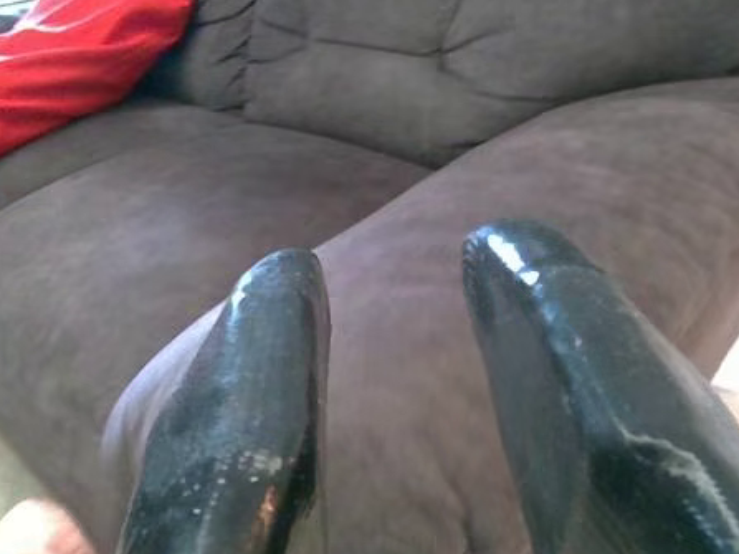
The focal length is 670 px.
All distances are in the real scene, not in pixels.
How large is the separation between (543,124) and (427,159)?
0.219m

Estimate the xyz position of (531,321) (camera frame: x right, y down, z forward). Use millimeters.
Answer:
(17, 5, 71)

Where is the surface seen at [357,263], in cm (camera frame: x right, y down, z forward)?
(-0.6, -0.8, 38.8)

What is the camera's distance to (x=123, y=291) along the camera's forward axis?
57.7 cm

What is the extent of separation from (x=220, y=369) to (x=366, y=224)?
0.410 meters

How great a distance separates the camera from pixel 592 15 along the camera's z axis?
655 mm

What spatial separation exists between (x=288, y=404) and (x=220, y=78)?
3.428 ft

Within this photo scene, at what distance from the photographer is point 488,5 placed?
2.402 ft

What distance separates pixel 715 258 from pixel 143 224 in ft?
1.656

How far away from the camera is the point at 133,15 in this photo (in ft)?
3.245

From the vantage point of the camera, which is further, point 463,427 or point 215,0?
point 215,0

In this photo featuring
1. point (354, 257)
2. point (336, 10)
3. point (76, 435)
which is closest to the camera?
point (354, 257)

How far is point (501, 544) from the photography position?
271 mm

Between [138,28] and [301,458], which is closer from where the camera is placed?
[301,458]

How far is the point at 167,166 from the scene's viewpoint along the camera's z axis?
798 mm

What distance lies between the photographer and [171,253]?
0.610 metres

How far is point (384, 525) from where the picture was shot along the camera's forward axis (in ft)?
0.846

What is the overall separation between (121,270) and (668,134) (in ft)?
1.562

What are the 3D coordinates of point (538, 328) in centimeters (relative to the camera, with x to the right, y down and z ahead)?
(1.7, 0.5, 6.9)

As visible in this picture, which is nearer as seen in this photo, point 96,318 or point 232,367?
point 232,367

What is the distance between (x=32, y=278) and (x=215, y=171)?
244mm

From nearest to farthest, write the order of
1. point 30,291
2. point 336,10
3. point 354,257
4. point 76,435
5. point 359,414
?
point 359,414
point 354,257
point 76,435
point 30,291
point 336,10

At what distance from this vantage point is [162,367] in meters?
0.369
